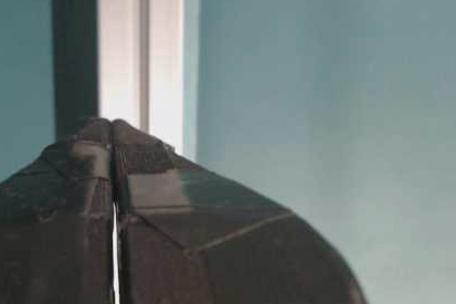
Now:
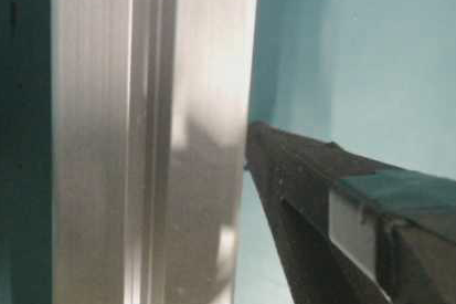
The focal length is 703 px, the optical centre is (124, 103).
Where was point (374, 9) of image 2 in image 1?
out of view
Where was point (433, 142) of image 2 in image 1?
[298, 61]
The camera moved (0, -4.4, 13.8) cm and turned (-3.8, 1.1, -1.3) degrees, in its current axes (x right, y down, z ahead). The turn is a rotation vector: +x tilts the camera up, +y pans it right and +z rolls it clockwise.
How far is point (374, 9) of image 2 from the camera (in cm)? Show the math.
Match in image 1: out of view, so can't triangulate
Depth ≈ 14.5 cm
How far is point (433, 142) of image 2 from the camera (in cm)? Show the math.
Match in image 1: (298, 61)
Lens distortion: small
Without the rotation = (298, 61) rotated by (3.8, -1.1, 1.3) degrees = (286, 18)
Shift in x = 286 − 433 = -147 px
Pixels from centre = 286 − 124 = 162 px
Depth = (focal length × move right − pixels from centre × move ahead) / shift = (703 × 0 − 162 × 13.8) / (-147) = (0 − 2235.6) / (-147) = -2235.6 / (-147) = 15.2 cm
